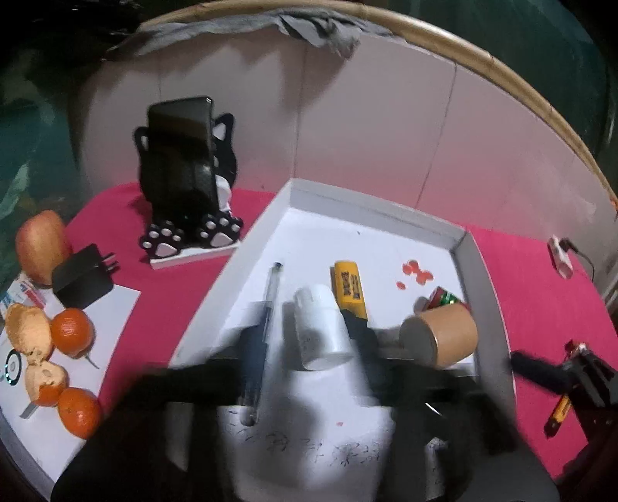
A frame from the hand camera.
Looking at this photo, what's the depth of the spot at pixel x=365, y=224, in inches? 11.8 inches
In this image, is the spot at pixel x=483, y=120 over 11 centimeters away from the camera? yes
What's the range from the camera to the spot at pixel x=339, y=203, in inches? 11.5 inches
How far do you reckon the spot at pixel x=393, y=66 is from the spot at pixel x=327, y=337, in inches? 12.0 inches
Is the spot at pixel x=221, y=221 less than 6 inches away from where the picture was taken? no
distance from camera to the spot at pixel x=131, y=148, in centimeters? 27.3 centimeters
